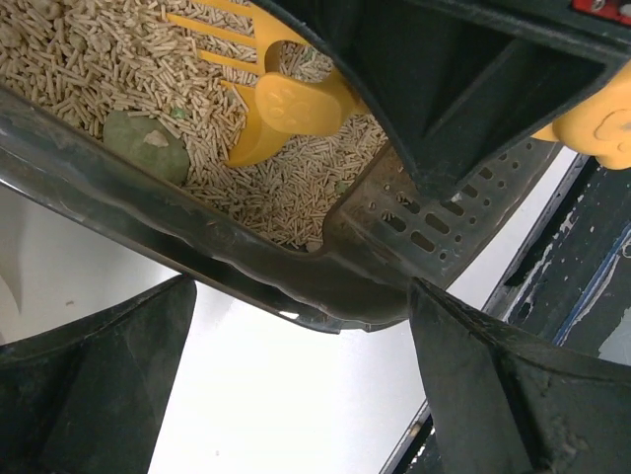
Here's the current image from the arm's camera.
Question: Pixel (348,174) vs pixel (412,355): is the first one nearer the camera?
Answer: Yes

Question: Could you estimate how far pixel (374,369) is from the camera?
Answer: The camera is separated from pixel (374,369) by 26.4 centimeters.

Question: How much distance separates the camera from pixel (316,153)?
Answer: From the look of it, pixel (316,153) is 19.5 centimeters from the camera.

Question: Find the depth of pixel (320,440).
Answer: The camera's distance to pixel (320,440) comes out to 26.5 centimeters.

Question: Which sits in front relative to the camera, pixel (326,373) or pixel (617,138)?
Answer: Measured from the camera, the closer of pixel (326,373) and pixel (617,138) is pixel (617,138).

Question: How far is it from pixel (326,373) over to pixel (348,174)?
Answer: Measured point to point, pixel (326,373) and pixel (348,174) are 13.2 centimeters apart.

